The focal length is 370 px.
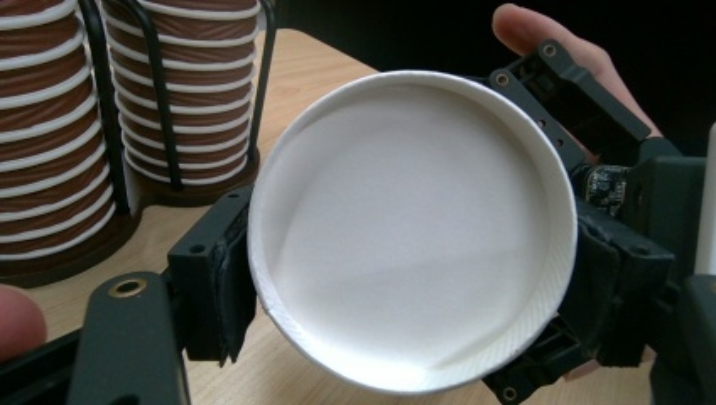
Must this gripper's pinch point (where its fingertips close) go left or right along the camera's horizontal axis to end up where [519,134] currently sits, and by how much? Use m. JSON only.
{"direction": "right", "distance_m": 0.026}

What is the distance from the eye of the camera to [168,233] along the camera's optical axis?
23.2 centimetres

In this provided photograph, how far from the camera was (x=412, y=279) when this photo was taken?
8.6cm

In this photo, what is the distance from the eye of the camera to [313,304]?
0.086m

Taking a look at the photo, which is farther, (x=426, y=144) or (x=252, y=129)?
(x=252, y=129)

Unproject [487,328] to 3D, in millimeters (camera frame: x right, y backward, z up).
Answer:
(30, -83, -29)

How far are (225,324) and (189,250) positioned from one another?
18 millimetres

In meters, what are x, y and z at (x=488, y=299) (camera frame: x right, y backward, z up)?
(0.031, -0.084, -0.023)

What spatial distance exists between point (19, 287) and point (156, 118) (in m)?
0.111

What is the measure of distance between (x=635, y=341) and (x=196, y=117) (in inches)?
9.07

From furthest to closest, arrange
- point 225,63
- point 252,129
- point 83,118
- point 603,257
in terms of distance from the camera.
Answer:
point 252,129, point 225,63, point 83,118, point 603,257

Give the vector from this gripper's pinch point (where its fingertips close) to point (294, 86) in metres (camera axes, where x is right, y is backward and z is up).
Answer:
(-0.087, -0.339, 0.149)

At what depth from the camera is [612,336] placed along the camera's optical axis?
0.076 meters

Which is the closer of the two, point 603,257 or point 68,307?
point 603,257

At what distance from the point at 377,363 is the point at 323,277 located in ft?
0.075

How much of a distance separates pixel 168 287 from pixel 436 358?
0.060 metres

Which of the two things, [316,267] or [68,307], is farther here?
[68,307]

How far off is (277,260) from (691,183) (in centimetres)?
11.5

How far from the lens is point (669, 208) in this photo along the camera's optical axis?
0.102 meters

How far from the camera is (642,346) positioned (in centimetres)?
7.6

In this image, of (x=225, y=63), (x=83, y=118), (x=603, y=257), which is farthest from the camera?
(x=225, y=63)

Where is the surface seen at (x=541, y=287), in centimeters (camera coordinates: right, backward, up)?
(4.2, -8.2, -1.9)

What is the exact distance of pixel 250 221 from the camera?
8.1cm

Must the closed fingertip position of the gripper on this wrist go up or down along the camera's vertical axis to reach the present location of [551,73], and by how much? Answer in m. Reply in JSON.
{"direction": "up", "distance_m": 0.054}

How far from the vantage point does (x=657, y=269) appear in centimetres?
7.0

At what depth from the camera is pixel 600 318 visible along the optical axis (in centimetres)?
7.6

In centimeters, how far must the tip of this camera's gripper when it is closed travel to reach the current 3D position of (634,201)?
7.6
